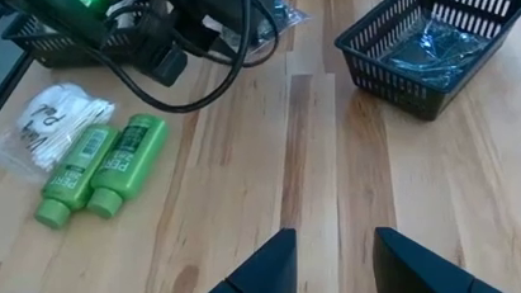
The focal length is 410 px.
Q: Which has the shorter real-world length, the green bottle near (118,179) or the black basket near (478,6)?
A: green bottle
Q: In the camera view, which way is the white packet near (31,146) from the green bottle: left or right?
A: left
Q: how far and which way, in camera directions (left/right, up/down, forward/back), is the green bottle near (118,179) from the black basket near (478,6)? Report lengths in centimeters. Round it.
A: 32 to the left, 17 down, 7 back
Q: With respect to the image's vertical axis, is the white packet displaced down or up from the black basket near (478,6)?
A: down
